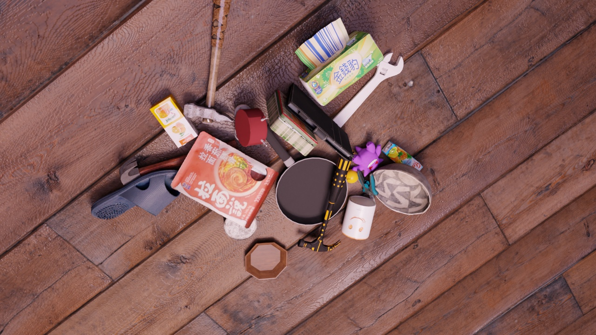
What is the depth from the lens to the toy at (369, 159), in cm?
118.9
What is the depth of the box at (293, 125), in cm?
103.3
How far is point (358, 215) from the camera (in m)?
1.193
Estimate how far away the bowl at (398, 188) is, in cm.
119.8
